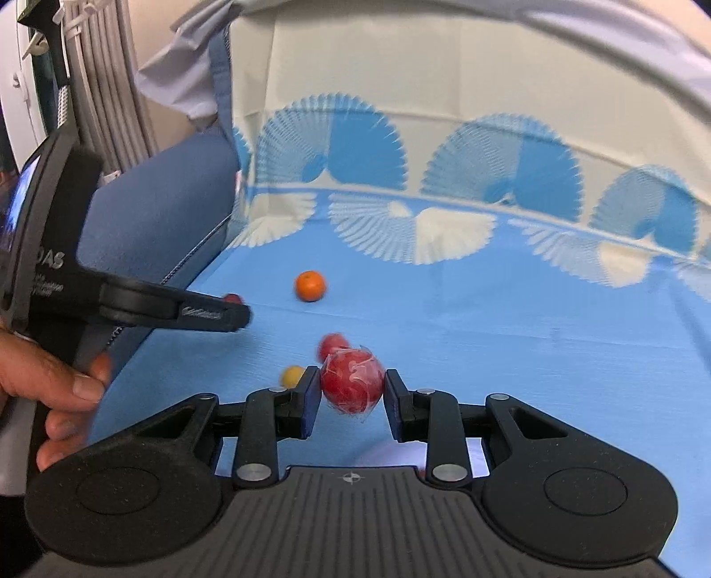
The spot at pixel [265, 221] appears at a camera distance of 23 inches.
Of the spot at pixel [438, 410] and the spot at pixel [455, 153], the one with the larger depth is the spot at pixel [455, 153].
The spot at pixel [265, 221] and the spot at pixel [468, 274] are 14 inches apart.
